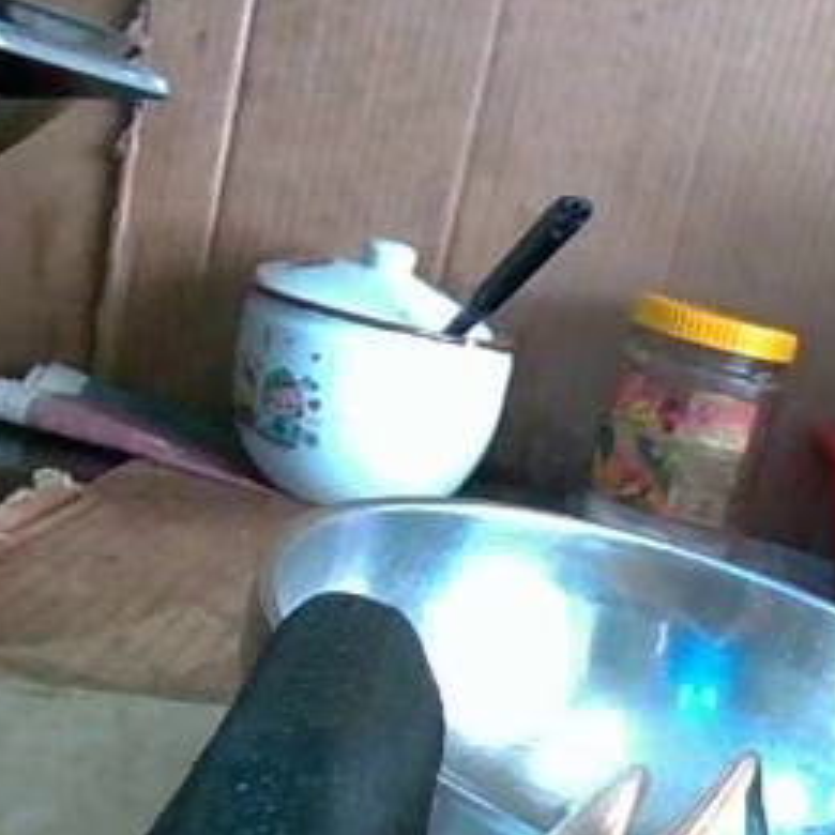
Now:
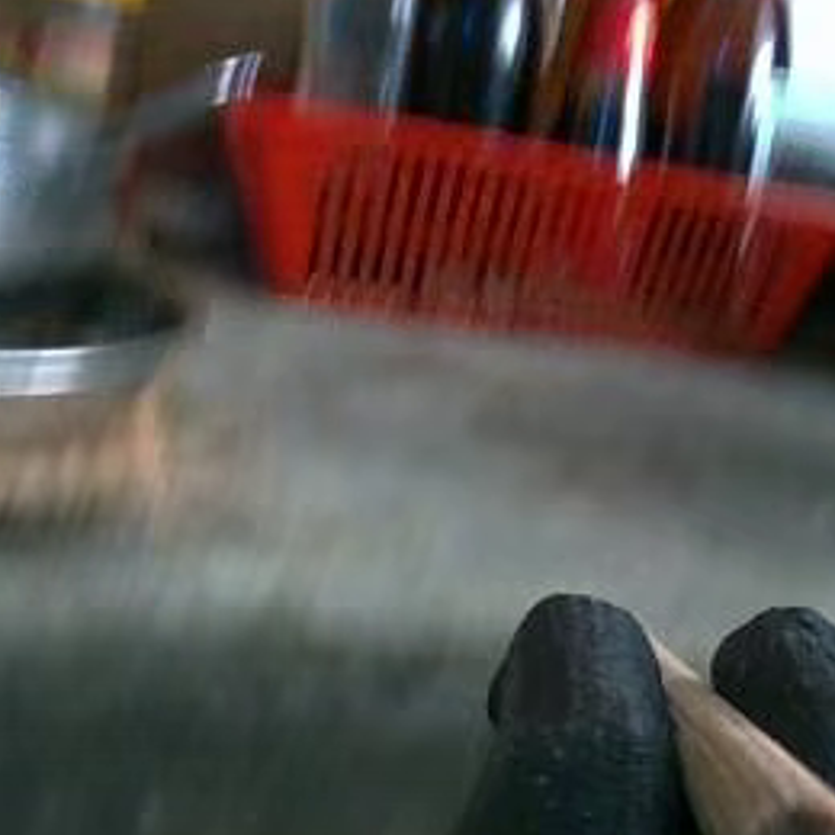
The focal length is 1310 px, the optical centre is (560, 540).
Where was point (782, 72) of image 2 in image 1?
out of view
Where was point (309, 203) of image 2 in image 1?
out of view
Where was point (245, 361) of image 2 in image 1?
out of view
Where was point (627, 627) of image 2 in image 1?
on the gripper
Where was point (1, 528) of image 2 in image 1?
out of view
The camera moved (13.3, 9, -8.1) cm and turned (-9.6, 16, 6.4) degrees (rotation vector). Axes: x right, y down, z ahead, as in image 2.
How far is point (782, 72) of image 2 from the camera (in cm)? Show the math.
In image 1: out of view, so can't triangulate
Estimated depth: about 62.7 cm
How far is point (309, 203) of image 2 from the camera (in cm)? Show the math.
In image 1: out of view, so can't triangulate
Estimated depth: about 54.7 cm
